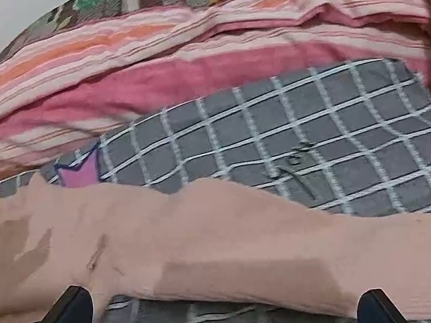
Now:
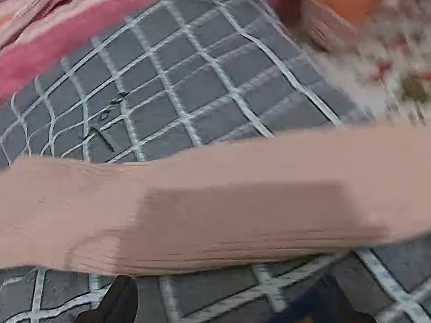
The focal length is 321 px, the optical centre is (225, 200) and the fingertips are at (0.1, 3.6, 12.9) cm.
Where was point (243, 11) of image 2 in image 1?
[415, 95]
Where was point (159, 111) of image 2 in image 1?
[361, 171]
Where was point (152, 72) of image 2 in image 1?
[335, 130]
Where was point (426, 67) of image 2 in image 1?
out of view
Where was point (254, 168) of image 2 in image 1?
out of view
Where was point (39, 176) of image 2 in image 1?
[232, 205]
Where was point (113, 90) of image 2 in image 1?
[292, 137]
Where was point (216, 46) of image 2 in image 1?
[397, 122]
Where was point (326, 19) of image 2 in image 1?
out of view
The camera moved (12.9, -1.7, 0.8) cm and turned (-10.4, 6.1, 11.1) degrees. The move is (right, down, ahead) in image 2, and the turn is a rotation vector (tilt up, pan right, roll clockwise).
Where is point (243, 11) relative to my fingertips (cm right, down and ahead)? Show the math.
Same point in image 1: (415, 95)
Lens distortion: too large to triangulate
Estimated depth ≈ 27.3 cm
Right of the camera ≈ 1.7 cm
Down from the camera ≈ -18.4 cm
From the fingertips = (right, down, depth) - fingertips = (1.7, -18.4, 27.3) - (0.1, 3.6, 12.9) = (1.6, -22.0, 14.4) cm
If I closed now, would that point be between the fingertips? no
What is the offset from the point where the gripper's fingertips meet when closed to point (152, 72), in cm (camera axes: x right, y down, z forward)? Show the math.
Same point in image 1: (335, 130)
Lens distortion: too large to triangulate
Estimated depth ≈ 28.6 cm
Right of the camera ≈ -7.0 cm
Down from the camera ≈ -12.3 cm
From the fingertips = (right, down, depth) - fingertips = (-7.0, -12.3, 28.6) - (0.1, 3.6, 12.9) = (-7.1, -15.9, 15.7) cm
If I closed now, would that point be between the fingertips? no
